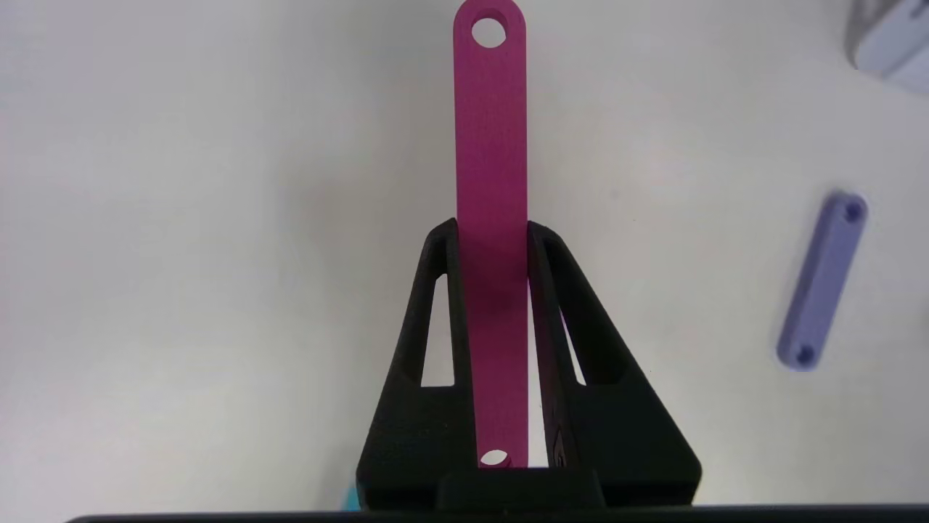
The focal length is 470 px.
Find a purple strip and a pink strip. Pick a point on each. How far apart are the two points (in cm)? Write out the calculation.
Purple strip: at (821, 280), depth ≈ 22.3 cm
Pink strip: at (491, 217), depth ≈ 12.5 cm
Difference in the image plane ≈ 16.7 cm
Depth difference = 22.3 - 12.5 = 9.8 cm
Total distance = √(difference in the image plane² + depth difference²) = √(16.7² + 9.8²) = 19.4 cm
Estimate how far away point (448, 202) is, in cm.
20.7
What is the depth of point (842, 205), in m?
0.223
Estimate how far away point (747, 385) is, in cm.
23.0
